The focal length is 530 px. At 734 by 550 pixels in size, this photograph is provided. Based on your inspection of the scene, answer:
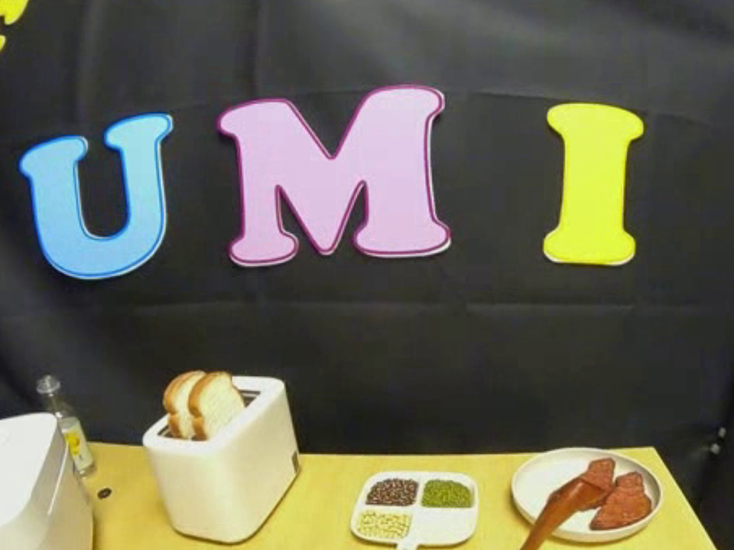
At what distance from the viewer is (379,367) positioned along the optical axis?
2.772 ft

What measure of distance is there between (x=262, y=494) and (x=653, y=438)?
710 mm

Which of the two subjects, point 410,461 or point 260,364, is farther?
point 260,364

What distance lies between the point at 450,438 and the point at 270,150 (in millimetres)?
625

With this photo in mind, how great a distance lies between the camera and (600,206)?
0.77 metres

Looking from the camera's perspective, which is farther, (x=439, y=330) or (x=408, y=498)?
(x=439, y=330)

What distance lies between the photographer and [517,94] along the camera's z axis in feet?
2.49

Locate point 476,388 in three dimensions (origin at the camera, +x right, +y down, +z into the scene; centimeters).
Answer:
(18.2, 21.2, 83.6)

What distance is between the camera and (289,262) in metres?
0.83

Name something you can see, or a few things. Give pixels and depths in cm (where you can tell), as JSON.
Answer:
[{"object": "wooden spoon", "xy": [562, 508], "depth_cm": 36.2}, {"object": "small bottle", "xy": [67, 421]}, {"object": "toaster", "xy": [223, 476], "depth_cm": 53.7}]

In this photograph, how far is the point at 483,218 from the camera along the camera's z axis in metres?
0.79

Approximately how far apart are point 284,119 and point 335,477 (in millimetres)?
623

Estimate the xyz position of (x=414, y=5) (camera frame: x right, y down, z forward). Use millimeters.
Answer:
(63, -507, 748)

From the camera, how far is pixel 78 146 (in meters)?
0.83

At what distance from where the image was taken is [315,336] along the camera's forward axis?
2.777 feet

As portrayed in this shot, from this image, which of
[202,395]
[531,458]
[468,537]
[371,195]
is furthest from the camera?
[371,195]

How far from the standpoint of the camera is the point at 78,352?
2.899ft

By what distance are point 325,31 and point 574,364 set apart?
2.453 feet
